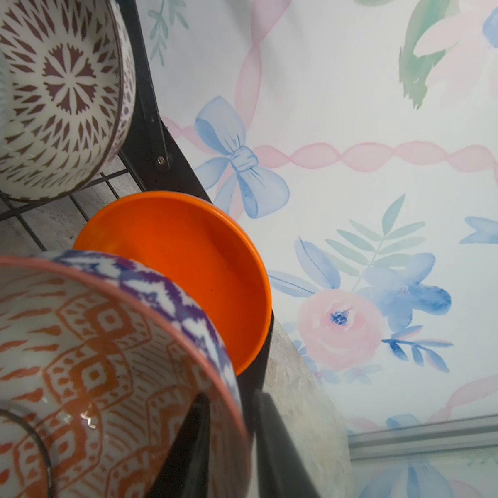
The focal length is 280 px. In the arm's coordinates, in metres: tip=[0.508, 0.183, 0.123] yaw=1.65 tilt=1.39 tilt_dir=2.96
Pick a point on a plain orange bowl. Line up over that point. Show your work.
Plain orange bowl: pixel (169, 230)
Spot straight below the gripper: (86, 445)
Offset right in the picture ≈ -0.021 m, after correcting for the viewing angle (in raw pixels, the point is right of the landing spot)
Offset up in the picture ≈ 0.082 m
Picture right, in the arm's axes = (cos(yaw), sin(yaw)) = (cos(1.65), sin(1.65)) = (-0.079, 0.997)
Picture up, in the arm's axes = (-sin(yaw), cos(yaw)) = (-0.997, -0.079)
Move = offset right × picture right + offset up × picture up = -0.021 × (-0.079, 0.997) + 0.082 × (-0.997, -0.079) = (-0.080, -0.027) m
Goal = tip + move = (0.508, 0.183) + (-0.080, -0.027) = (0.428, 0.156) m
Distance to move = √((-0.080)² + (-0.027)²) = 0.084 m
Lined up before the move (within 0.02 m)? 0.084 ≥ 0.02, so no
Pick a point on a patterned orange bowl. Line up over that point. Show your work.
Patterned orange bowl: pixel (67, 338)
Spot straight below the gripper: (86, 445)
Offset right in the picture ≈ -0.032 m
Offset up in the picture ≈ 0.033 m
Picture right, in the arm's axes = (cos(yaw), sin(yaw)) = (cos(1.65), sin(1.65)) = (-0.079, 0.997)
Picture up, in the arm's axes = (-sin(yaw), cos(yaw)) = (-0.997, -0.079)
Move = offset right × picture right + offset up × picture up = -0.032 × (-0.079, 0.997) + 0.033 × (-0.997, -0.079) = (-0.030, -0.035) m
Goal = tip + move = (0.508, 0.183) + (-0.030, -0.035) = (0.478, 0.148) m
Distance to move = √((-0.030)² + (-0.035)²) = 0.046 m
Lined up before the move (within 0.02 m)? 0.046 ≥ 0.02, so no
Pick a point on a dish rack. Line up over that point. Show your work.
Dish rack: pixel (158, 168)
Spot straight below the gripper: (86, 445)
Offset right in the picture ≈ -0.024 m, after correcting for the viewing angle (in raw pixels, the point is right of the landing spot)
Offset up in the picture ≈ 0.165 m
Picture right, in the arm's axes = (cos(yaw), sin(yaw)) = (cos(1.65), sin(1.65)) = (-0.079, 0.997)
Picture up, in the arm's axes = (-sin(yaw), cos(yaw)) = (-0.997, -0.079)
Move = offset right × picture right + offset up × picture up = -0.024 × (-0.079, 0.997) + 0.165 × (-0.997, -0.079) = (-0.163, -0.037) m
Goal = tip + move = (0.508, 0.183) + (-0.163, -0.037) = (0.345, 0.146) m
Distance to move = √((-0.163)² + (-0.037)²) = 0.167 m
Lined up before the move (within 0.02 m)? 0.167 ≥ 0.02, so no
